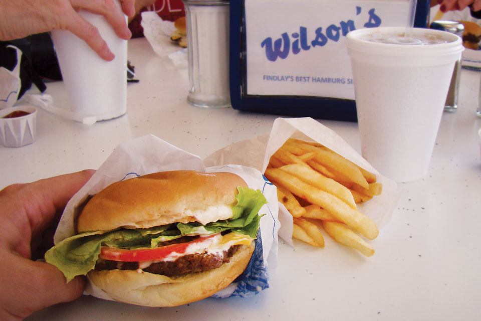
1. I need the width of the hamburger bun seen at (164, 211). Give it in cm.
My estimate is 10.9 cm.
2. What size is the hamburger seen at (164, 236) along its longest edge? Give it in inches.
Maybe 5.2 in.
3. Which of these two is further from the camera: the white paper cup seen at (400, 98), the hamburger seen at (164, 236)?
The white paper cup is the farther one.
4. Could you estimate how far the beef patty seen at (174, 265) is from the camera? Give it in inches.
Its depth is about 14.0 in.
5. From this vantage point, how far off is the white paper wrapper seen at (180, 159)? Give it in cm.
That's 42.1 cm.
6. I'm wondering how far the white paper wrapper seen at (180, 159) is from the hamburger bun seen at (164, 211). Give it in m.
About 0.075 m.
